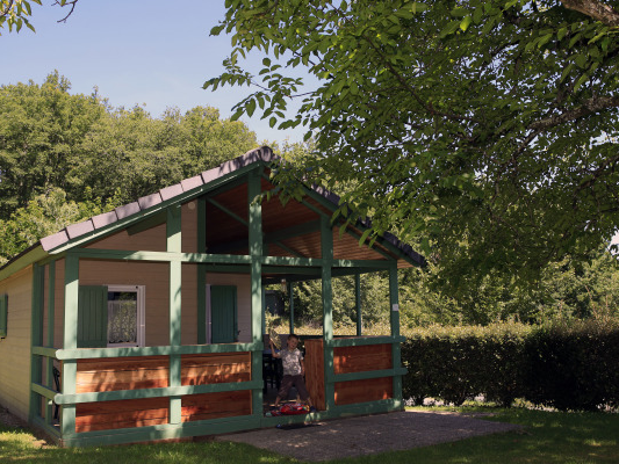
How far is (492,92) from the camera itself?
9.93 metres

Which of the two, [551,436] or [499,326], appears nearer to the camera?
[551,436]

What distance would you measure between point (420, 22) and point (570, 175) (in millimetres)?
3884

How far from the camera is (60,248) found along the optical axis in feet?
29.7

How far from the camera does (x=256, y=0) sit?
7.86 metres

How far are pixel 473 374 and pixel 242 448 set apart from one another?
6.83 m

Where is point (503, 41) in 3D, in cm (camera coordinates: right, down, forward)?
(315, -310, 981)

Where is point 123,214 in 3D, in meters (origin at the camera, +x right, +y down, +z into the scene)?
(-2.89, -0.28, 9.44)

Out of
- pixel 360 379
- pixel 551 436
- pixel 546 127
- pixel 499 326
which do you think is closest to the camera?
pixel 546 127

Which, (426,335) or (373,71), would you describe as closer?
(373,71)

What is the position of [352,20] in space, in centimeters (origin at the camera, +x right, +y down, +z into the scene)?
(61, -299, 853)

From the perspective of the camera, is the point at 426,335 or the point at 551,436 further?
the point at 426,335

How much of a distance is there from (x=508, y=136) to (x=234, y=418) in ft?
20.8

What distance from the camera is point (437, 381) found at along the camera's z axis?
46.7 ft

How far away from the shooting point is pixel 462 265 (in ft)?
35.6

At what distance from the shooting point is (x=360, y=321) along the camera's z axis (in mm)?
14297

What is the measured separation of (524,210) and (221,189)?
5.76m

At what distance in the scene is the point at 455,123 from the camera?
9.54 meters

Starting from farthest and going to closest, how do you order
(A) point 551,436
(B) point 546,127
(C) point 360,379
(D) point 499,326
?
(D) point 499,326 > (C) point 360,379 > (A) point 551,436 > (B) point 546,127

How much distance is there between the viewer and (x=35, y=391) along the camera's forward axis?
437 inches

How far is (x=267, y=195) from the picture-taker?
997 cm

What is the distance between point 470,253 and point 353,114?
368cm

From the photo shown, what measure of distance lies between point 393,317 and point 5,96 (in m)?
48.5
